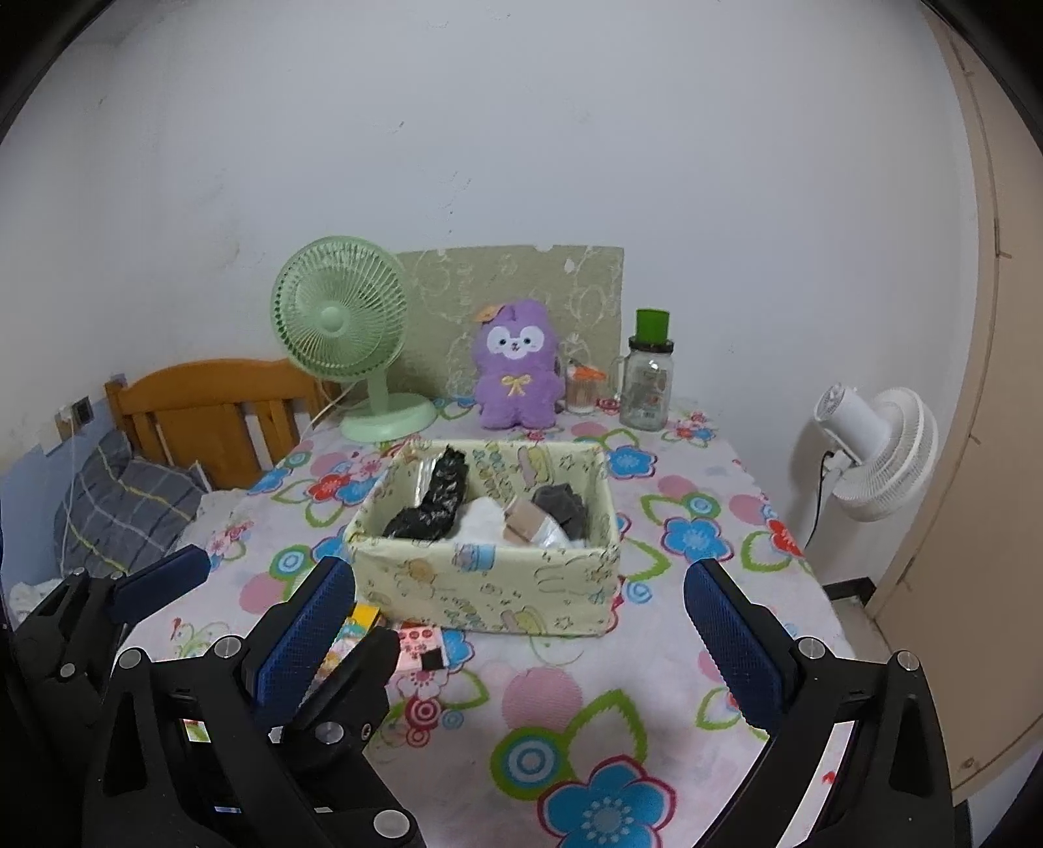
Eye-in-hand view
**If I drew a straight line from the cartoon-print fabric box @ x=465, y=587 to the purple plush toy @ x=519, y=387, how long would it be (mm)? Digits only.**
391

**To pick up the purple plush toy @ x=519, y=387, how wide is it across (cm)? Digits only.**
12.3

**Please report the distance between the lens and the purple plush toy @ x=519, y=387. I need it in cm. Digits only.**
60.8

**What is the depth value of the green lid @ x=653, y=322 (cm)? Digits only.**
54.6

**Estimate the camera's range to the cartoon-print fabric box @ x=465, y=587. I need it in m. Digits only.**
0.268

